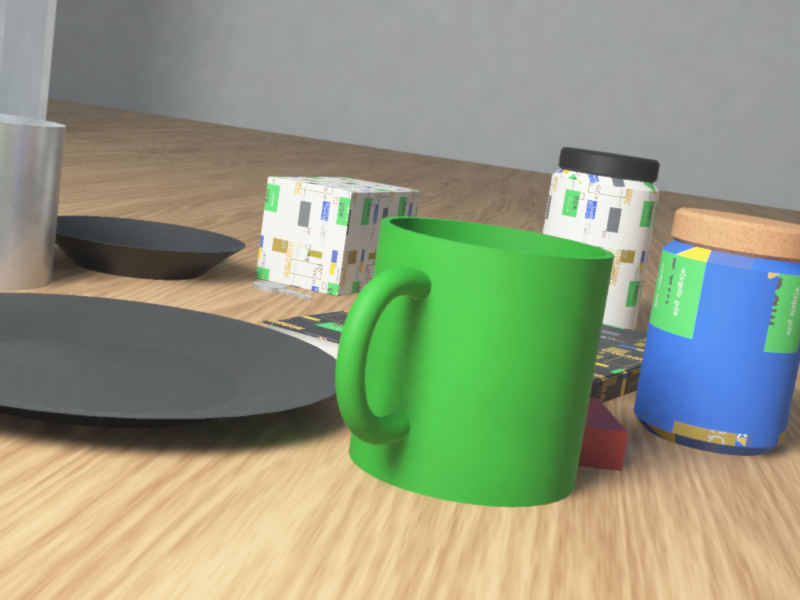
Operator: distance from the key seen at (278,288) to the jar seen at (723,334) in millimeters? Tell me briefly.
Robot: Just about 349 millimetres.
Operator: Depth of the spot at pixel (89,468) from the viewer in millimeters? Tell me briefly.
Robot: Estimated at 398 millimetres.
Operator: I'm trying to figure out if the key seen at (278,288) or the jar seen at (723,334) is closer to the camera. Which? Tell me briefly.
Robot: The jar, it seems.
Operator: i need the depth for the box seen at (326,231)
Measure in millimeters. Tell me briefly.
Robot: About 805 millimetres from the camera.
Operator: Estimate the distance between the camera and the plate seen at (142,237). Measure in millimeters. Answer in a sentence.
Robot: That's 857 millimetres.
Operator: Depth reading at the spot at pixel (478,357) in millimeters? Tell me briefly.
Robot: 409 millimetres.
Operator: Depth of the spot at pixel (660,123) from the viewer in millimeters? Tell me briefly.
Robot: Somewhere near 3324 millimetres.
